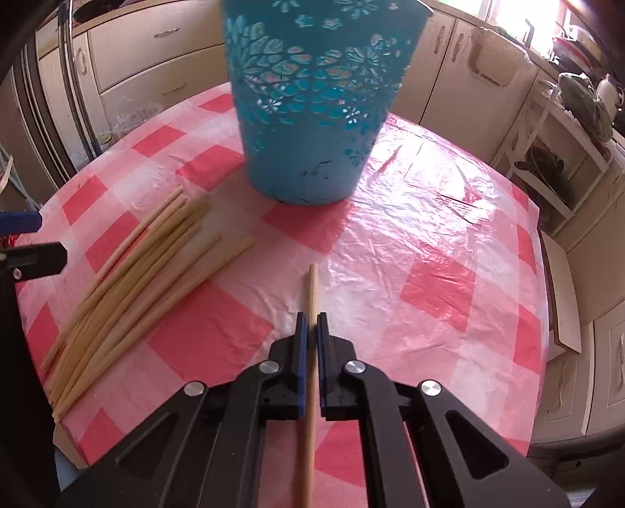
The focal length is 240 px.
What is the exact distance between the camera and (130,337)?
4.31 inches

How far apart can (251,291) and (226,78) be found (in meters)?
1.521

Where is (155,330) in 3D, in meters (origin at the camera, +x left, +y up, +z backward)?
(0.094, -0.041, -0.117)

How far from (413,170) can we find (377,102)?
0.131 metres

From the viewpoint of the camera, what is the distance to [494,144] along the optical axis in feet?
2.350

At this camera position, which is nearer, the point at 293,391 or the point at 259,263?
the point at 293,391

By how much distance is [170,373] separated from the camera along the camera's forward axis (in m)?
0.105

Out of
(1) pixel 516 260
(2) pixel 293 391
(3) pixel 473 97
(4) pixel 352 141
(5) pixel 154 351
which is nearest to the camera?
(2) pixel 293 391

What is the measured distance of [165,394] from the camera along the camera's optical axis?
0.098m

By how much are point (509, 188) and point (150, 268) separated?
0.412 meters

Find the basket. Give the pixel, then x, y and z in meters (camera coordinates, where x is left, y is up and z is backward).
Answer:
(313, 129), at (0.000, 0.074, -0.120)

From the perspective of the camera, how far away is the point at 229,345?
0.395ft

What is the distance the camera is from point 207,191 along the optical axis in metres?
0.179

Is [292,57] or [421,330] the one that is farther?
[421,330]

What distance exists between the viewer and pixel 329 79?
92 mm

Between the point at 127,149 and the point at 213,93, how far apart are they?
0.162 m

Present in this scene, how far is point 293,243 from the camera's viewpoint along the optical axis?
0.161 metres

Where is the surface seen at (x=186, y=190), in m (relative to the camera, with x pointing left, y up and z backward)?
(0.107, 0.061, -0.178)
